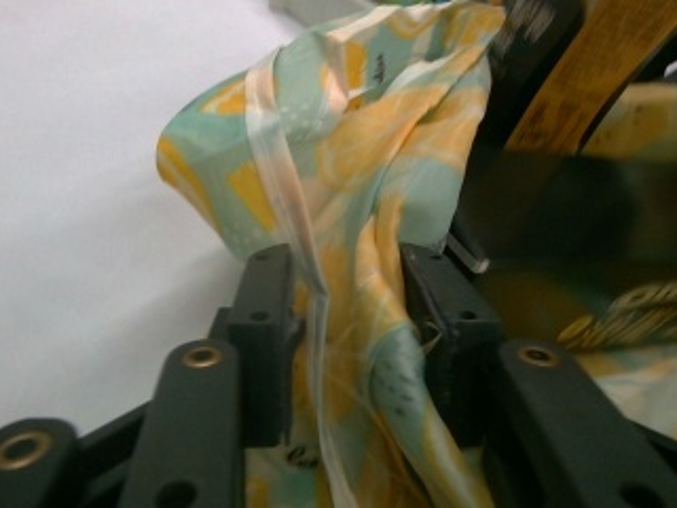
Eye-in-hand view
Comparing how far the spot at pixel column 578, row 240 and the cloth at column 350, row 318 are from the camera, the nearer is the cloth at column 350, row 318.
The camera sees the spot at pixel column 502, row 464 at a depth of 2.8 inches.
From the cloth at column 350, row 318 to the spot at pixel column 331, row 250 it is 0.6 inches.
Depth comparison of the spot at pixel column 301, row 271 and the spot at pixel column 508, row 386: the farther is the spot at pixel column 301, row 271.
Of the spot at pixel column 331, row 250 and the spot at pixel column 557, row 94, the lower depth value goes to the spot at pixel column 331, row 250.
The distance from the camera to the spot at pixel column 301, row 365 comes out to 3.6 inches.
